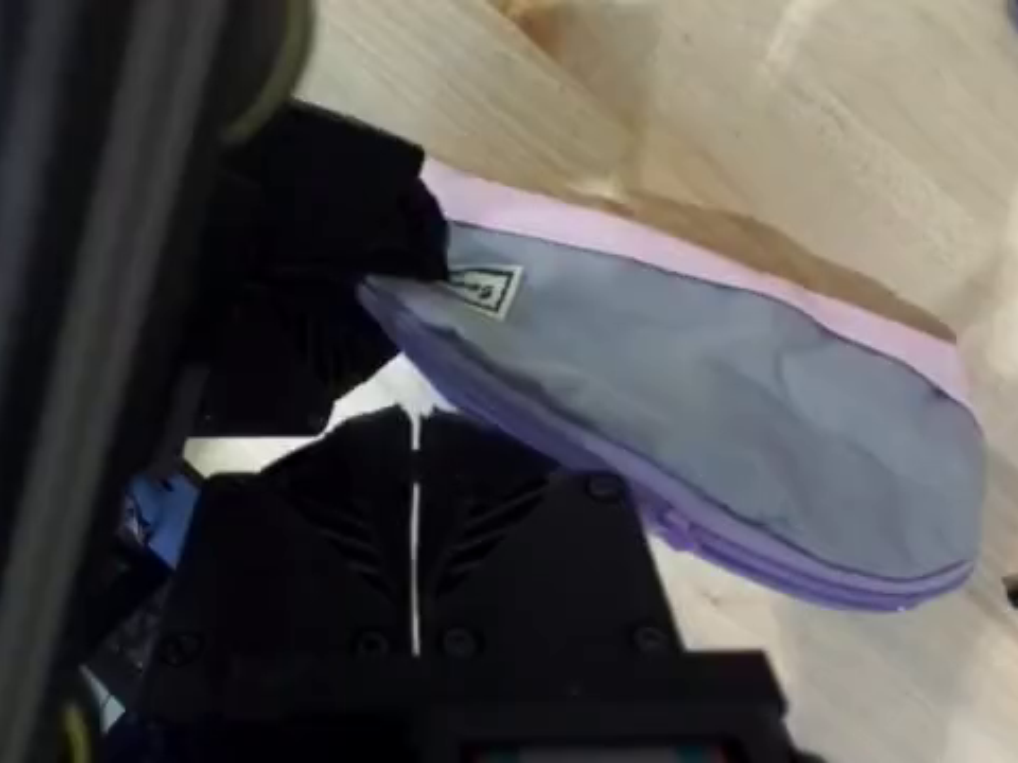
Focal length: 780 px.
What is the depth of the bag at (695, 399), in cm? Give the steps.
Physical size ≈ 17.7 cm
Opposite edges: (383, 277), (977, 510)
Apparent size = √((977 - 383)² + (510 - 277)²) = 638 px
Distance = focal length · physical size / apparent size = 780 · 17.7 / 638 = 21.6 cm
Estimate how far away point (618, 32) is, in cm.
25.0
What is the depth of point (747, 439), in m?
0.205
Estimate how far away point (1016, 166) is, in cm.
22.2
